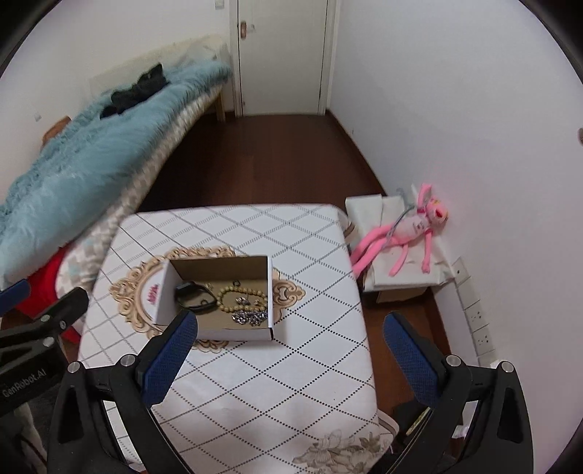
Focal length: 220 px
depth reading for the table near 255,383: 0.298 meters
larger camera distance the pink plush toy near 405,230 or the small white cardboard box near 219,333: the pink plush toy
the spot at 232,222 depth: 0.493 meters
distance from camera to the spot at 265,162: 1.439 meters
